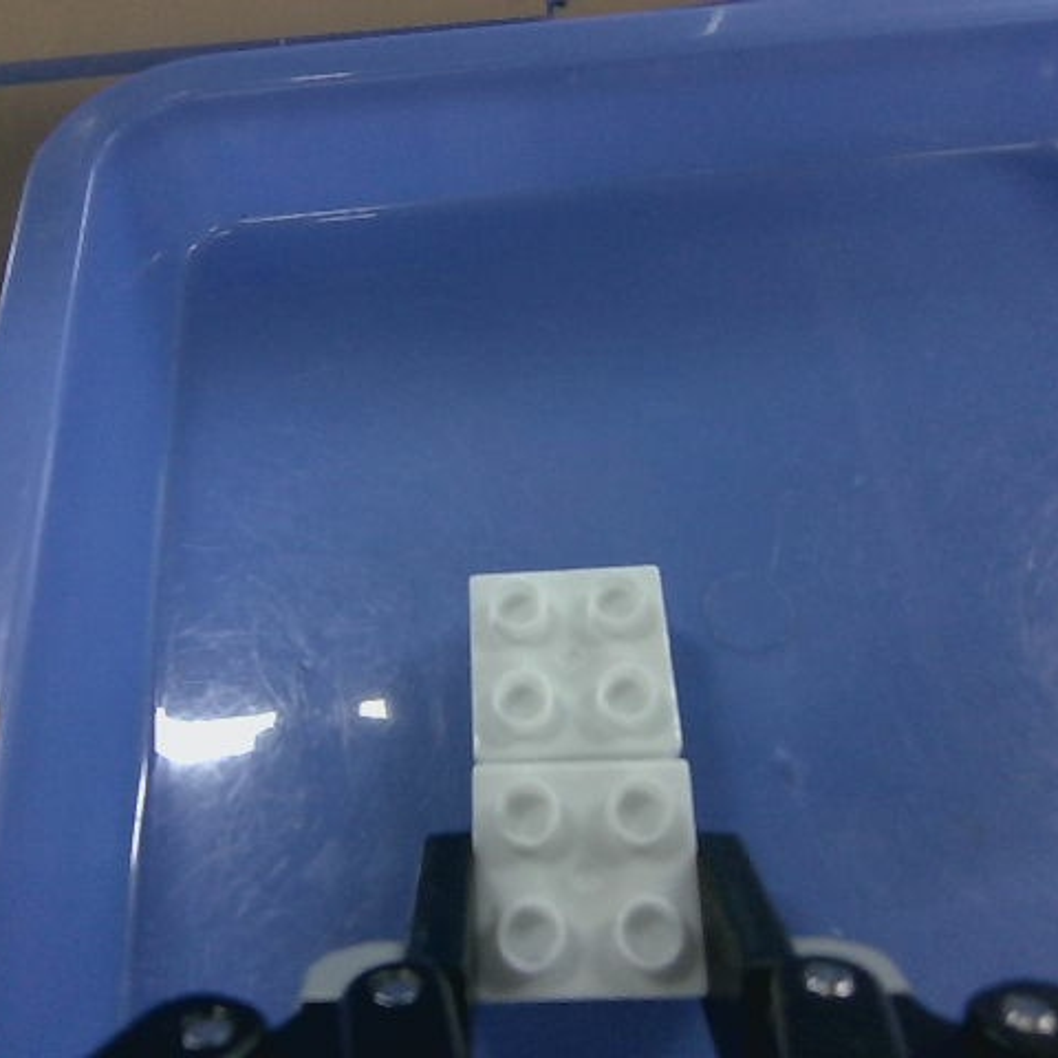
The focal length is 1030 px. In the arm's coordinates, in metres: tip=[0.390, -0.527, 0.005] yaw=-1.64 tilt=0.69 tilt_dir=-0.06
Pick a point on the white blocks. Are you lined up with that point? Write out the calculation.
White blocks: at (574, 774)
Where the gripper would land if lowered vertically: (582, 898)
Error right in the image ~ -0.001 m
Error up in the image ~ 0.013 m
Image right, in the arm's axes = (cos(yaw), sin(yaw)) = (cos(-1.64), sin(-1.64)) = (-0.069, -0.998)
Image up, in the arm's axes = (-sin(yaw), cos(yaw)) = (0.998, -0.069)
Move = error right * image right + error up * image up = -0.001 * (-0.069, -0.998) + 0.013 * (0.998, -0.069) = (0.013, 0.000) m
Target = tip + move = (0.390, -0.527) + (0.013, 0.000) = (0.403, -0.527) m
Length of the move = sqrt(0.013**2 + 0.000**2) = 0.013 m
Lined up (within 0.02 m)? 0.013 < 0.02, so yes
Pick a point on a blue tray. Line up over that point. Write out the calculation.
Blue tray: at (62, 552)
Where the gripper would land if lowered vertically: (582, 898)
Error right in the image ~ -0.087 m
Error up in the image ~ 0.055 m
Image right, in the arm's axes = (cos(yaw), sin(yaw)) = (cos(-1.64), sin(-1.64)) = (-0.069, -0.998)
Image up, in the arm's axes = (-sin(yaw), cos(yaw)) = (0.998, -0.069)
Move = error right * image right + error up * image up = -0.087 * (-0.069, -0.998) + 0.055 * (0.998, -0.069) = (0.061, 0.083) m
Target = tip + move = (0.390, -0.527) + (0.061, 0.083) = (0.451, -0.444) m
Length of the move = sqrt(0.061**2 + 0.083**2) = 0.103 m
Lined up before the move (within 0.02 m)? 0.103 >= 0.02, so no
